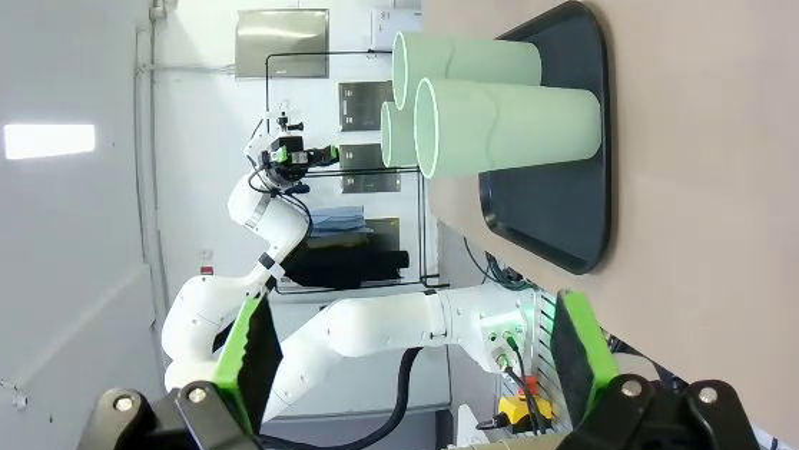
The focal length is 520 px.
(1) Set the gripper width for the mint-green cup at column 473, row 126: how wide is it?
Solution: The mint-green cup at column 473, row 126 has a width of 6.9 cm.
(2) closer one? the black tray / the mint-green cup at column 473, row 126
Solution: In the comparison between the black tray and the mint-green cup at column 473, row 126, the closer to the camera is the mint-green cup.
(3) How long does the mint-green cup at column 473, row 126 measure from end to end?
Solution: The overall length of the mint-green cup at column 473, row 126 works out to 17.0 cm.
